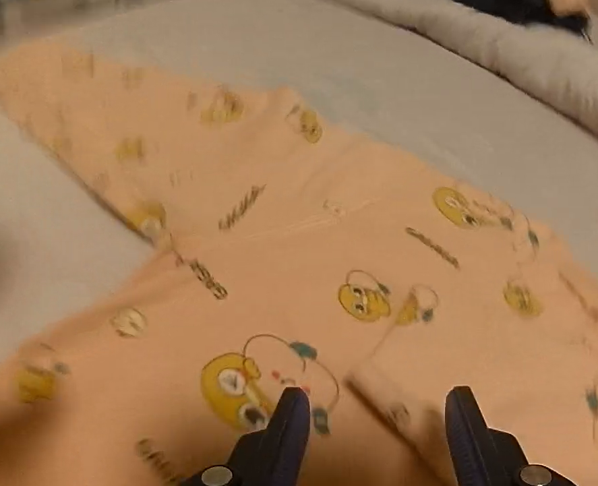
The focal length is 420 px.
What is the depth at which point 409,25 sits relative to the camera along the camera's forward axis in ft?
1.496

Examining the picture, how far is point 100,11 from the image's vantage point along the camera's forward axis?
0.414m

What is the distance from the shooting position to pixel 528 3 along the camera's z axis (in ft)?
1.182

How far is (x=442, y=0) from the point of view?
416mm

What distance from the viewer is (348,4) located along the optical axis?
1.613 feet

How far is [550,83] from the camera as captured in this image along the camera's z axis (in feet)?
1.207

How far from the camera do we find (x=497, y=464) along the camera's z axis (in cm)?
7.2

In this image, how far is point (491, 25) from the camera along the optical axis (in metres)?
0.391
